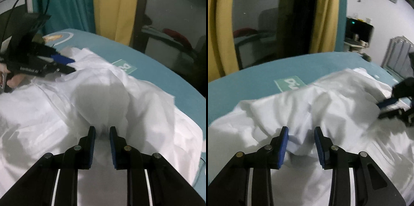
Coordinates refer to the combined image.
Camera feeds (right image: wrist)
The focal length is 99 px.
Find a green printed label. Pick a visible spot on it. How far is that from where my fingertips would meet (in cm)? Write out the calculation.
Where the fingertips would meet: at (301, 130), depth: about 13.1 cm
Green printed label: at (290, 83), depth: about 19.7 cm
Ahead = object depth - fingertip depth = 19.7 - 13.1 = 6.6 cm
Right of the fingertips: about -2.4 cm
Down from the fingertips: about -7.8 cm
Total distance = sqrt(ahead^2 + right^2 + down^2) = sqrt(6.6^2 + (-2.4)^2 + (-7.8)^2) = 10.5 cm
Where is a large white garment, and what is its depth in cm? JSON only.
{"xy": [334, 111], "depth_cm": 13.4}
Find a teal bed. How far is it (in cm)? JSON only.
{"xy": [251, 85], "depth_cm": 18.2}
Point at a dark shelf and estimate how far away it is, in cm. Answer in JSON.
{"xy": [359, 32], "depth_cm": 101.9}
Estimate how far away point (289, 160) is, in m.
0.10
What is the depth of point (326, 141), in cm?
8.6
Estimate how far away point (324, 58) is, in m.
0.31
